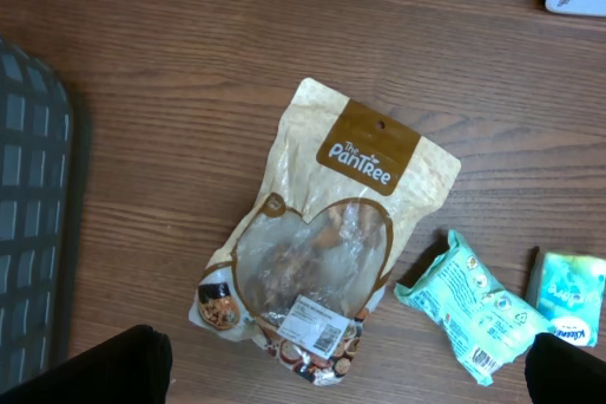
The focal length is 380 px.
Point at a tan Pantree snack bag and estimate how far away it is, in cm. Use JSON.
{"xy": [360, 176], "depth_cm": 30.5}
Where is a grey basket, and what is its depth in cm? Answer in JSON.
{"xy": [19, 117], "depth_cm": 24.9}
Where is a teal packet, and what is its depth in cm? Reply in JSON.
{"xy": [491, 323], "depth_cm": 31.0}
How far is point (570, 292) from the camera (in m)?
0.304
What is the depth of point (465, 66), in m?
0.333
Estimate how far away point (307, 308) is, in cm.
30.5
